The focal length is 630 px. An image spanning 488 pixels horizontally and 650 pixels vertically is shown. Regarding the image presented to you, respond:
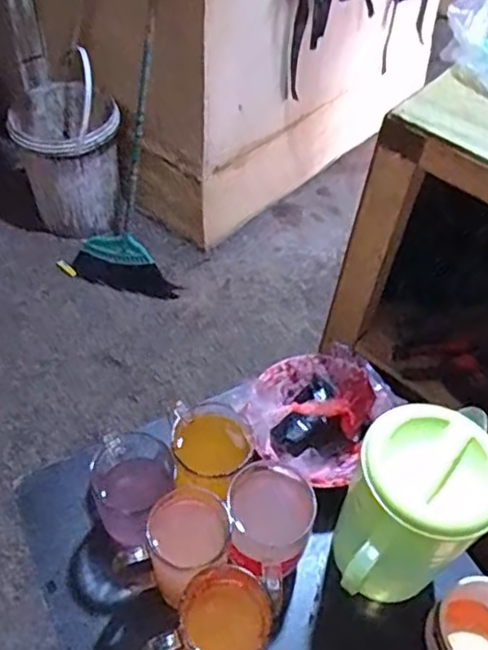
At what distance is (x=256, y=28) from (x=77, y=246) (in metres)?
0.768

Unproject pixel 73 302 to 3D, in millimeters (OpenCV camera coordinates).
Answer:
(-473, -61, 1725)

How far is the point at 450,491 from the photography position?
488mm

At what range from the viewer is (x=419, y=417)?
519 mm

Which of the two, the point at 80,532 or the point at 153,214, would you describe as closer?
the point at 80,532

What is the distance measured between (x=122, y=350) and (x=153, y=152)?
0.524 metres

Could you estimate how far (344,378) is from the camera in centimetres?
71.0

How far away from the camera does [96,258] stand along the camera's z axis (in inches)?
69.49

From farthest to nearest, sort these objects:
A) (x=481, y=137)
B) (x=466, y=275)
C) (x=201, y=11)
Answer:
(x=201, y=11) → (x=466, y=275) → (x=481, y=137)

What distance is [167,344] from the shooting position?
5.477ft

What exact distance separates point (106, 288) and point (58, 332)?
186mm

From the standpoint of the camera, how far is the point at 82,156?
5.554ft

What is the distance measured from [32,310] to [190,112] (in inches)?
27.00

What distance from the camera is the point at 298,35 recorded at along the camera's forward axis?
5.572 ft

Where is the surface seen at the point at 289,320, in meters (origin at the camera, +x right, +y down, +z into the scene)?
(0.127, -0.014, 1.808)

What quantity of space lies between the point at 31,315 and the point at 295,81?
999mm

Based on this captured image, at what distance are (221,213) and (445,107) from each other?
1269mm

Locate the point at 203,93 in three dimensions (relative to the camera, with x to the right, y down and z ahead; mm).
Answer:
(-103, -583, 1575)

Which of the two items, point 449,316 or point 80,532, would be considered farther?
point 449,316

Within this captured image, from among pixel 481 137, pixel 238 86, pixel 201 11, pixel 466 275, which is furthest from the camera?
pixel 238 86

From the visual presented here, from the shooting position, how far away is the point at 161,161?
1.662 metres

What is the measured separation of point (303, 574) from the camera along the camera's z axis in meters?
0.624

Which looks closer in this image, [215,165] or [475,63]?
[475,63]
